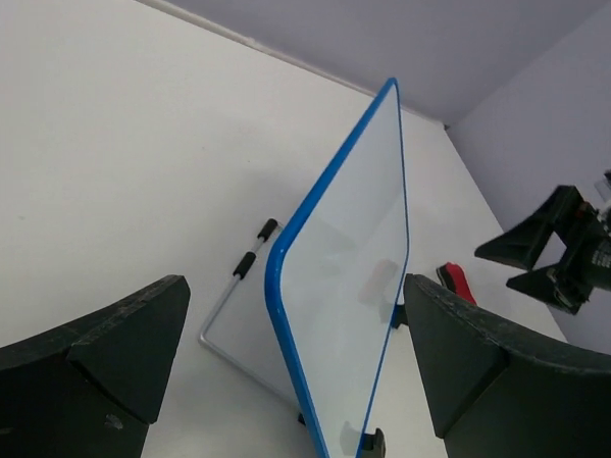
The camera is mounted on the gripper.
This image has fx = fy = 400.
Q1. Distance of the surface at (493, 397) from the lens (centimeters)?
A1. ~8.0 cm

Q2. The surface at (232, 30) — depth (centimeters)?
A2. ~58.3 cm

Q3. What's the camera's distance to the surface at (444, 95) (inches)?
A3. ~34.0 in

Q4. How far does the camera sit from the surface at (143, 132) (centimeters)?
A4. ~35.8 cm

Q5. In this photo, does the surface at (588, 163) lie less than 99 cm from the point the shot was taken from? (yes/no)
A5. yes

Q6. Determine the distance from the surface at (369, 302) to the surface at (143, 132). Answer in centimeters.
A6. ~24.7 cm

